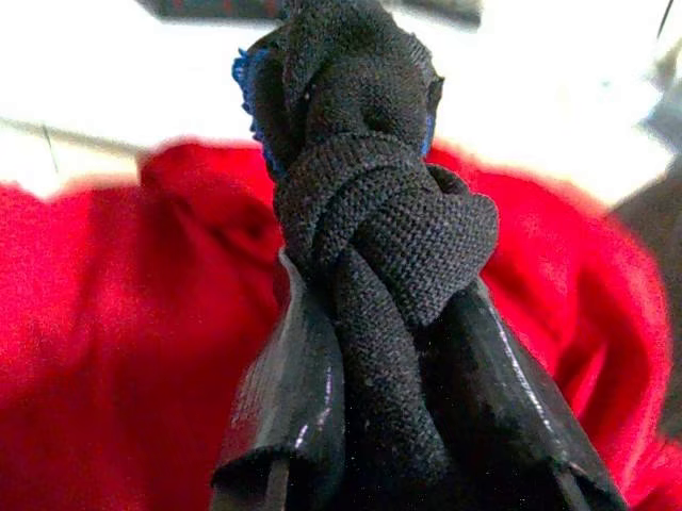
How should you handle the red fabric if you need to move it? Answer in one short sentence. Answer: Pinch a raised fold and lift it gently so that it doesn't snag or get pulled hard.
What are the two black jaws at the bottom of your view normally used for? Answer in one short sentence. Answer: They are normally used for gripping and holding objects.
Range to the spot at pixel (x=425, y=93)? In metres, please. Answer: That's 0.097 metres.
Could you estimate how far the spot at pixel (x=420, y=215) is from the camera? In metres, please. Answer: Depth: 0.069 metres.
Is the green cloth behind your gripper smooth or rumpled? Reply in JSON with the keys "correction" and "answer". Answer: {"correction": "The cloth behind the gripper is red, not green.", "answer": "rumpled"}
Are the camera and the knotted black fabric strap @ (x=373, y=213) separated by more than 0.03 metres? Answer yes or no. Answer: Yes
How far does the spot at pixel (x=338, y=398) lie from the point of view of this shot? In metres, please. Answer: Somewhere near 0.057 metres.
